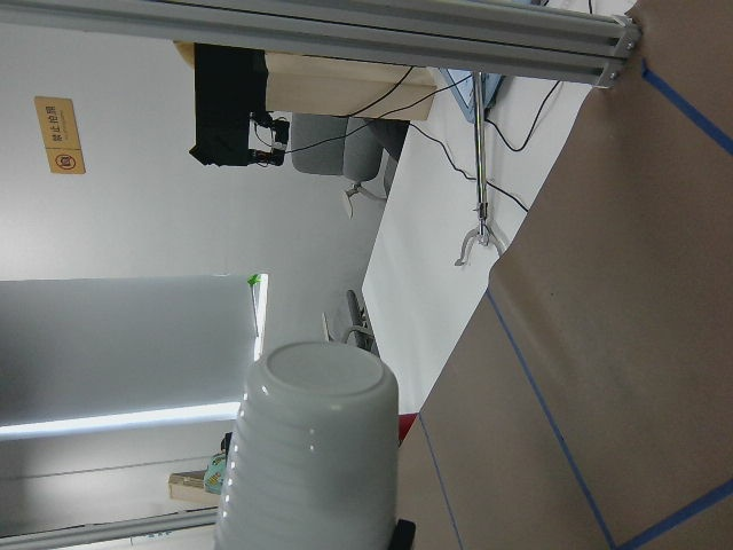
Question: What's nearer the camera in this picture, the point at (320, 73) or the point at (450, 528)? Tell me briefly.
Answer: Looks like the point at (450, 528).

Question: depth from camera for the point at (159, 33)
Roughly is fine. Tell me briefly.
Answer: Roughly 17 inches from the viewpoint.

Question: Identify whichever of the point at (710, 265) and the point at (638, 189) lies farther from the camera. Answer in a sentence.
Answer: The point at (638, 189) is farther.

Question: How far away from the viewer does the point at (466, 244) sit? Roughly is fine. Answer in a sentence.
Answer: The camera is 44 inches from the point at (466, 244).

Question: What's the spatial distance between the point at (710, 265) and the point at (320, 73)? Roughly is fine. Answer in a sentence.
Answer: It's about 36 inches.

